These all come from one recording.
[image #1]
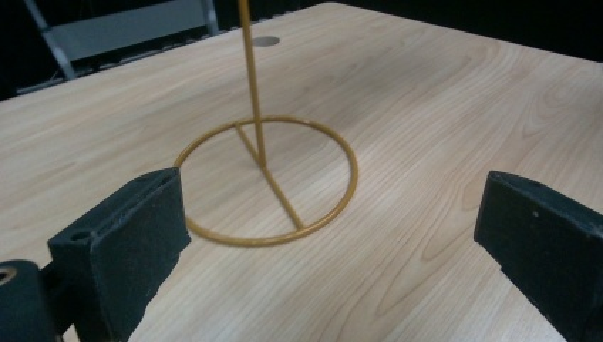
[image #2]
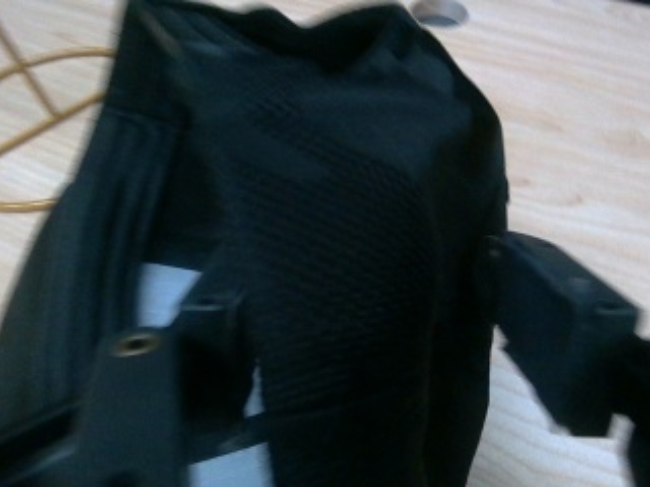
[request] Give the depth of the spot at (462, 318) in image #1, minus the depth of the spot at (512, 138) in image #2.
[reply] -4.8 inches
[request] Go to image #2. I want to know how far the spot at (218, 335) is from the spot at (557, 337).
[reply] 2.3 inches
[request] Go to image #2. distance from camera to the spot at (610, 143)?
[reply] 11.4 inches
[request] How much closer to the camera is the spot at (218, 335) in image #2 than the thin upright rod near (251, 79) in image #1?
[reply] 5.5 inches
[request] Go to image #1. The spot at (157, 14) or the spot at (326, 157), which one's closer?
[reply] the spot at (326, 157)
